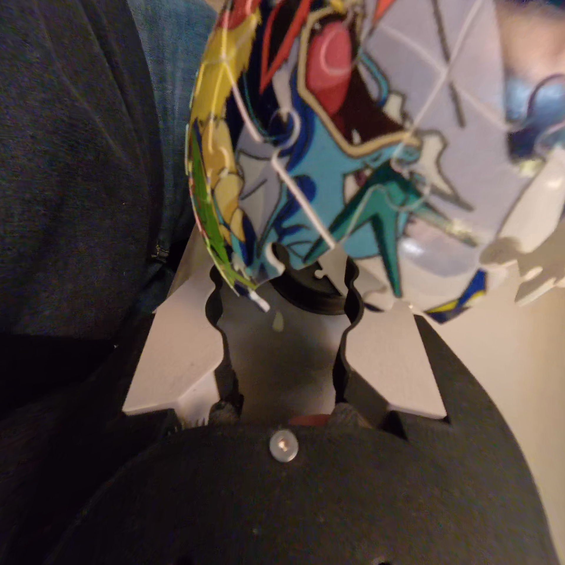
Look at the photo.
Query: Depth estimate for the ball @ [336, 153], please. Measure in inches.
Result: 1.5 inches.
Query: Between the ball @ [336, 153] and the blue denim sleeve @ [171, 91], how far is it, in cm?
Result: 20.8 centimetres.
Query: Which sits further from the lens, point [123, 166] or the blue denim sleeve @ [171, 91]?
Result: The blue denim sleeve @ [171, 91].
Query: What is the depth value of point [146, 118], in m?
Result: 0.148 metres.
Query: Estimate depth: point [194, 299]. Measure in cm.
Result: 9.7 centimetres.
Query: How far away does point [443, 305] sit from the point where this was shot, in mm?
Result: 45 millimetres.
